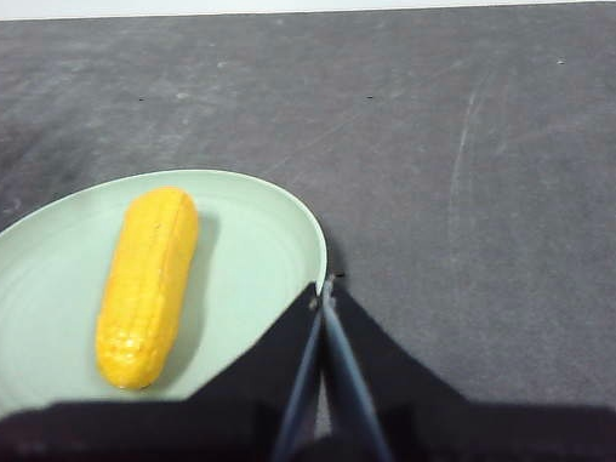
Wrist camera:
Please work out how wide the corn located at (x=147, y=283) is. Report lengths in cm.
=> 3.8 centimetres
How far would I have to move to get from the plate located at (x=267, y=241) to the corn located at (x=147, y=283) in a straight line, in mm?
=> 86 millimetres
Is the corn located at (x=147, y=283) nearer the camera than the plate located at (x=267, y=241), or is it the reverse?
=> the corn
